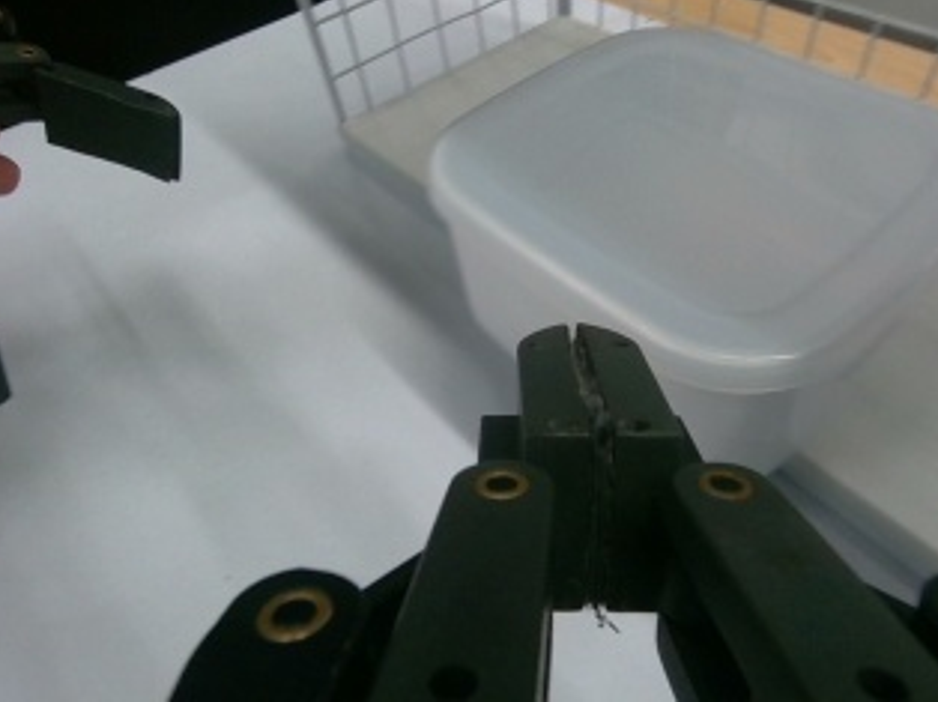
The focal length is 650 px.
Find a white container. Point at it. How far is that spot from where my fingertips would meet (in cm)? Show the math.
Where the fingertips would meet: pixel (570, 381), depth ~ 11.2 cm
White container: pixel (697, 198), depth ~ 16.4 cm
Ahead = object depth - fingertip depth = 16.4 - 11.2 = 5.2 cm
Right of the fingertips ~ 3.6 cm
Down from the fingertips ~ -4.3 cm
Distance = sqrt(ahead**2 + right**2 + down**2) = sqrt(5.2**2 + 3.6**2 + (-4.3)**2) = 7.6 cm
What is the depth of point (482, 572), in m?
0.059
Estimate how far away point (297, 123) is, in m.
0.351
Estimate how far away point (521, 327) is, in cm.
19.2
